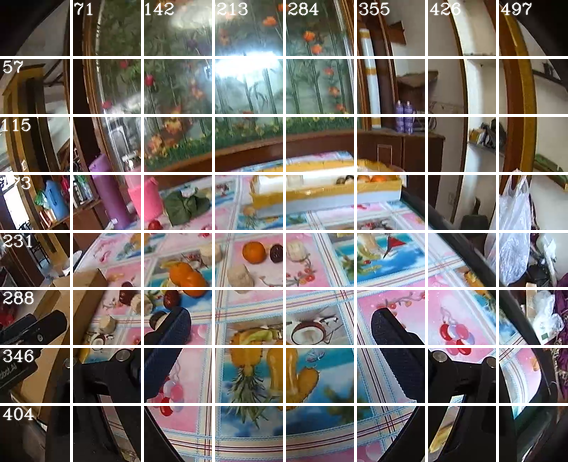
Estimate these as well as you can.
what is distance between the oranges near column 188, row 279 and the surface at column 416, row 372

It's about 0.256 m.

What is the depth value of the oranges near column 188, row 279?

It's about 0.254 m away.

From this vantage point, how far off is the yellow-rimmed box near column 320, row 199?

Its depth is about 0.375 m.

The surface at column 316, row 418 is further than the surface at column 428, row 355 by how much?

Just about 0.069 m.

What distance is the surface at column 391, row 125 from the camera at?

1.253 m or so.

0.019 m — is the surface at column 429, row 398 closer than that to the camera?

nope

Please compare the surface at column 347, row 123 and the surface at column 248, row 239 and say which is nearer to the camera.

The surface at column 248, row 239 is nearer.

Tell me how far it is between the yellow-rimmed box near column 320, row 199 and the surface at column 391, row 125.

Around 1.385 m.

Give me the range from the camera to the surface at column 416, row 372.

About 0.058 m from the camera.

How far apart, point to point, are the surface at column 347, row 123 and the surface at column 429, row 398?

I get 1.528 m.

